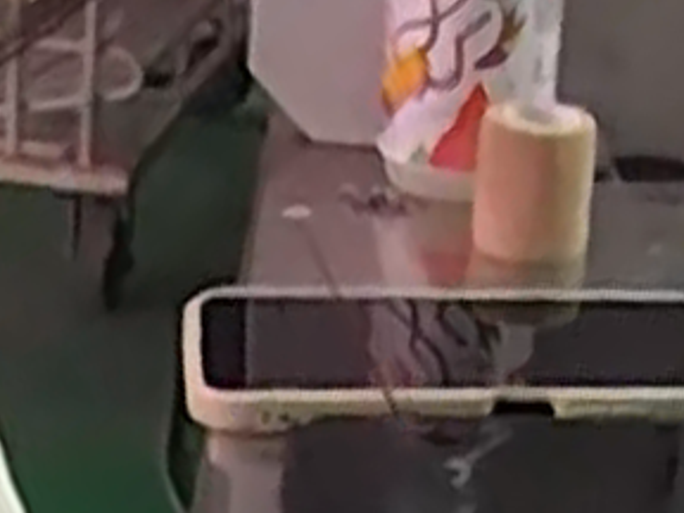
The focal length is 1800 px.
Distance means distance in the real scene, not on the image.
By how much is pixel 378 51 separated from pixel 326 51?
0.032 meters

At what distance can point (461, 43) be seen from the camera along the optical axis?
0.672 m

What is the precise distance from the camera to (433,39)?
0.675 meters

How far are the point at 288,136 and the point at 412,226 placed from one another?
0.097 meters

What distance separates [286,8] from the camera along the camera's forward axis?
73.7 cm

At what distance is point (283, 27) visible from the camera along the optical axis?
74.0cm

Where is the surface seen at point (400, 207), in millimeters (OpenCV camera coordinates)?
(22, -19, 693)

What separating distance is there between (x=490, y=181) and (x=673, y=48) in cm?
12.9

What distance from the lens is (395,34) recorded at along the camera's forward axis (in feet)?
2.257

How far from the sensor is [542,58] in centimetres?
67.9

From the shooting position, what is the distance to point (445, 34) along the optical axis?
2.206 ft

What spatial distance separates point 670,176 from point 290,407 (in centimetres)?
28.2

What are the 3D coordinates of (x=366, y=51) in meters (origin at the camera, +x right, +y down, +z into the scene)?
(0.010, -0.080, 0.703)

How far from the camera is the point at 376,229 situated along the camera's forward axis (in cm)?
70.9

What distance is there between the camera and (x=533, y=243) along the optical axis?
2.058ft

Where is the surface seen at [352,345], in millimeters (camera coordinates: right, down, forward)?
(5, 36, 734)

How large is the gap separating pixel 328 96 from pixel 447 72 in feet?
0.220
